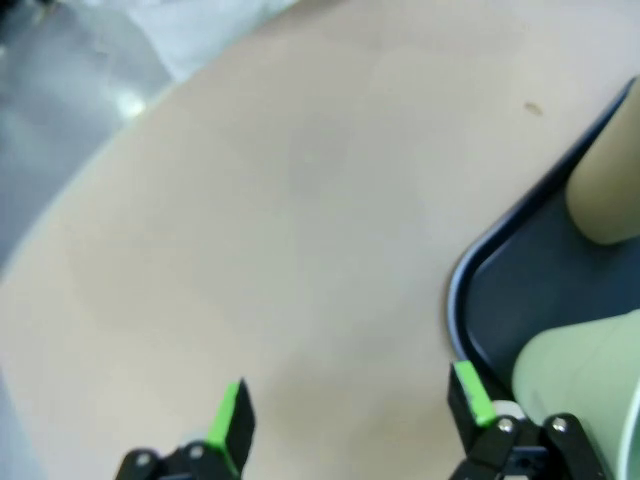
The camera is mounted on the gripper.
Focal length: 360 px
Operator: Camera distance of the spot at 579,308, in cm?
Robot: Around 20.7 cm.
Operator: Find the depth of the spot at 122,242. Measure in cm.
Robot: Around 28.6 cm.
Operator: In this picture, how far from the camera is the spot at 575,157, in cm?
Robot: Around 22.6 cm.
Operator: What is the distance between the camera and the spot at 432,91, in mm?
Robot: Around 258 mm.
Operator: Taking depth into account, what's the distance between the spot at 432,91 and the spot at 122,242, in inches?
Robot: Around 11.3 in.
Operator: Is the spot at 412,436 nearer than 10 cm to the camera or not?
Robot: No.
